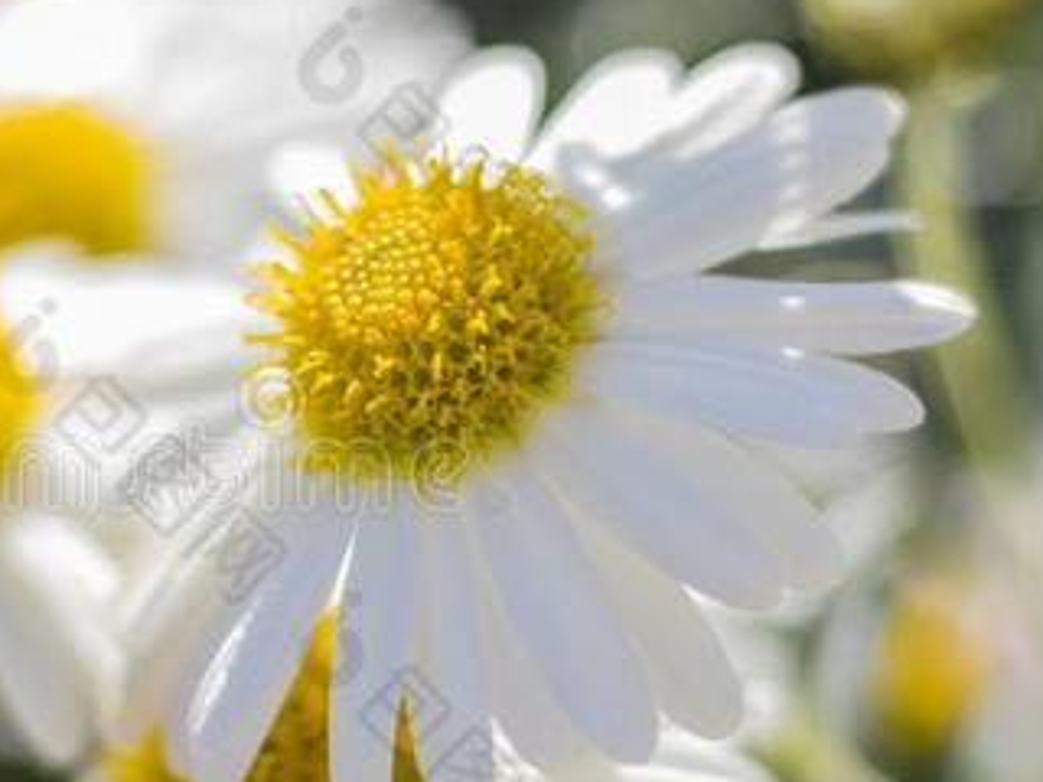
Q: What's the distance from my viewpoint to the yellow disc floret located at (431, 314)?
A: That's 16.8 cm.
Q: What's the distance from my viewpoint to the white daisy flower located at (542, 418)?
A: That's 16.5 cm.
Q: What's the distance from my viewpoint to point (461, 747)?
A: That's 15.7 cm.
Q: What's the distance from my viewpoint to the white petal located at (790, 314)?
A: That's 16.1 cm.
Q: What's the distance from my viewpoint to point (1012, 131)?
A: That's 23.5 cm.
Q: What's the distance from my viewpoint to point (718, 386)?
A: That's 15.8 cm.
